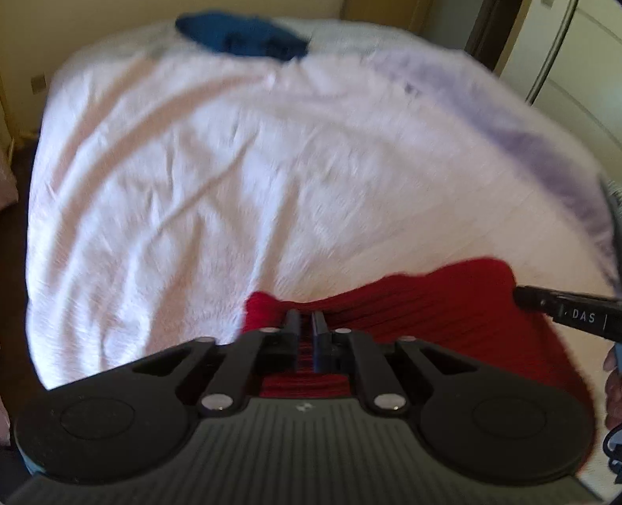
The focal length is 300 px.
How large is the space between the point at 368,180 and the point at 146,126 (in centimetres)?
25.2

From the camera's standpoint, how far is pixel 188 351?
0.279 ft

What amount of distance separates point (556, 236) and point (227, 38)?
0.682 meters

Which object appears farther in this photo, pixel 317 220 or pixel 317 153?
pixel 317 153

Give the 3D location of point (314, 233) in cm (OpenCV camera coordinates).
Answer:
(0.3, -1.6, 24.8)

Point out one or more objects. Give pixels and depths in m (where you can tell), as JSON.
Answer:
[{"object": "red knit garment", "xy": [448, 322]}, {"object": "dark blue garment", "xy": [246, 33], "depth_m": 0.436}, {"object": "white bedcover", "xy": [191, 172], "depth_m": 0.246}]

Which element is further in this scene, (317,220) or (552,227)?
(552,227)

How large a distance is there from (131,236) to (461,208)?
364mm

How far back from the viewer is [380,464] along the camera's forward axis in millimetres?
43

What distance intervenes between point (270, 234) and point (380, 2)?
6.762ft

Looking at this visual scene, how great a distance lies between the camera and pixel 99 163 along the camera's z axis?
21.7 centimetres

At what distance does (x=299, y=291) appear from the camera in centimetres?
21.6

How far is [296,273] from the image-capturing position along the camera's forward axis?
22.3cm

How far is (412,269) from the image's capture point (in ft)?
0.850

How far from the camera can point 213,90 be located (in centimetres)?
35.5

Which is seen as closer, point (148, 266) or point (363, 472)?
point (363, 472)

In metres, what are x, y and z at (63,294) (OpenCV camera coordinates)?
(-0.167, 0.029, 0.148)

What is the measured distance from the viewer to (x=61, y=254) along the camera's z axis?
16.2 cm
